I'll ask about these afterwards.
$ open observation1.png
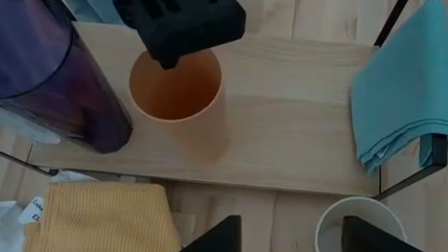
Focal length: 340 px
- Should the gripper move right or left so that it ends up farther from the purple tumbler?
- Right.
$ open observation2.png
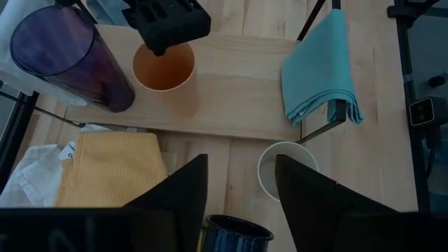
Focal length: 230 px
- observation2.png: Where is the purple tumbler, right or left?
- Left.
